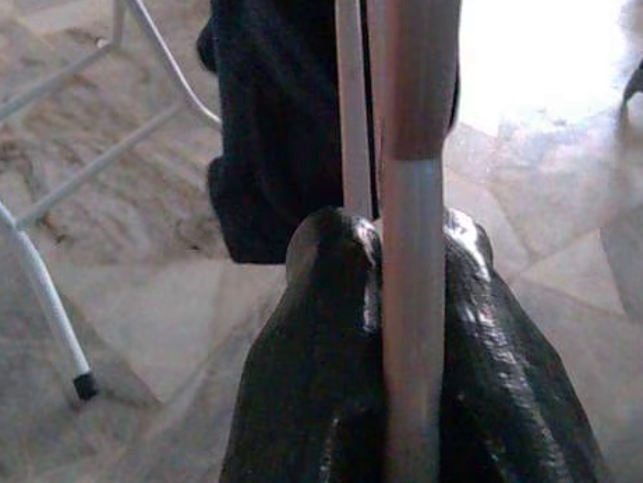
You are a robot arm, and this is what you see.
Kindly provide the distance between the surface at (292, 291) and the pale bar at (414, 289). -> 0.7 in
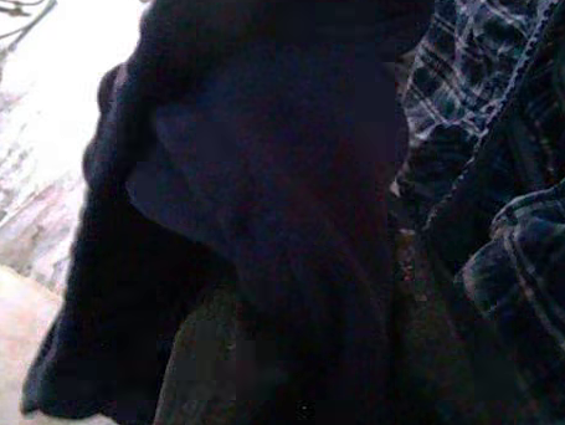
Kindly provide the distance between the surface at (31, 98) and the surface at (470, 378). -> 52.2 in
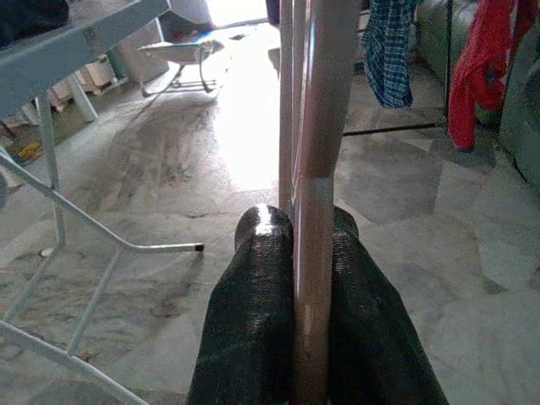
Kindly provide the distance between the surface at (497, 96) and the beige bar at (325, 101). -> 42.8 in
